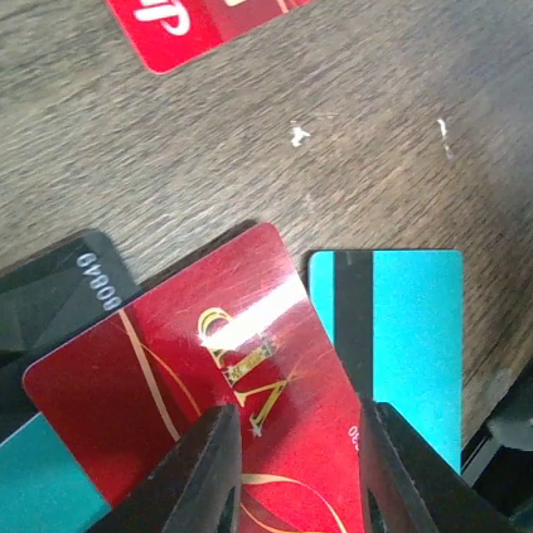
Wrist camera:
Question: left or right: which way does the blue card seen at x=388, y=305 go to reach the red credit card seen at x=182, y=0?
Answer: left

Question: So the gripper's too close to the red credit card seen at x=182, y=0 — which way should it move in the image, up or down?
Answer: down

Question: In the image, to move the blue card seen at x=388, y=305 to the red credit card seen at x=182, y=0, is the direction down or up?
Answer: up

